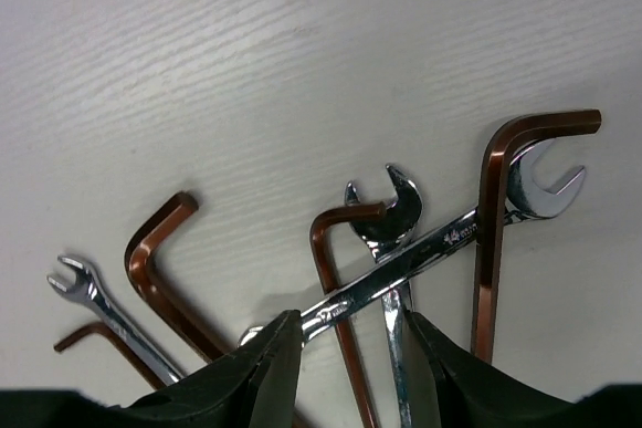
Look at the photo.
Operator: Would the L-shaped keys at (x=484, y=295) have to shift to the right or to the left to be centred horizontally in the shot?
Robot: left
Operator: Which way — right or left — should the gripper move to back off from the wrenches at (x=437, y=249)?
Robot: left
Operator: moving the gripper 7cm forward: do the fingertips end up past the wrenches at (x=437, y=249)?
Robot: yes
